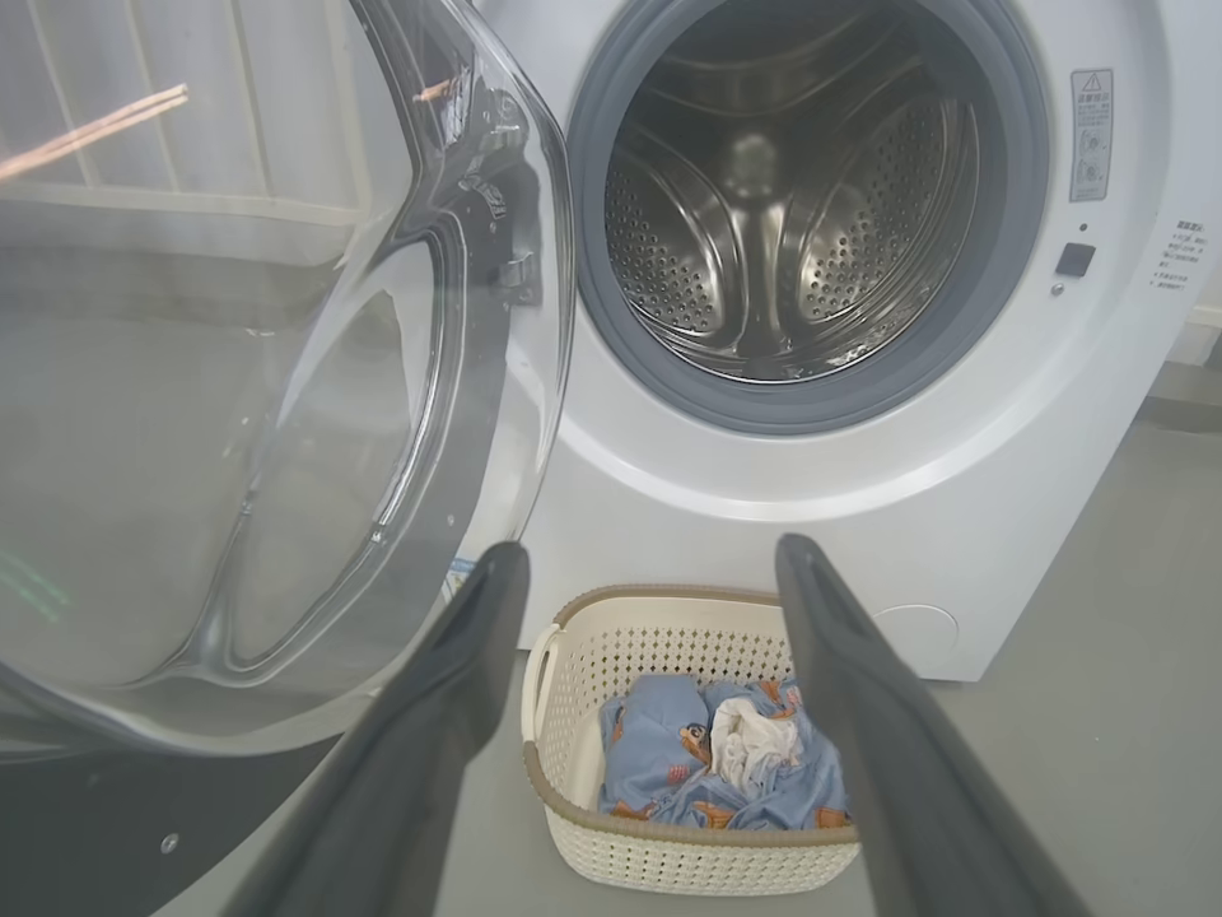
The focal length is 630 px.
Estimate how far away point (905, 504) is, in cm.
52.7
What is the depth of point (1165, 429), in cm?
130.2
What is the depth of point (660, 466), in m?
0.530
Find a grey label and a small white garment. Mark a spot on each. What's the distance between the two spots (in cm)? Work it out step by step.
Grey label: at (1091, 80), depth: about 37.7 cm
Small white garment: at (751, 740), depth: about 49.4 cm
Gap across the image: about 49.7 cm
Depth gap = 49.4 - 37.7 = 11.7 cm
Straight-line distance = sqrt(gap across the image^2 + depth gap^2) = sqrt(49.7^2 + 11.7^2) = 51.1 cm
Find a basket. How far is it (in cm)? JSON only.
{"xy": [705, 634], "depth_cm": 58.8}
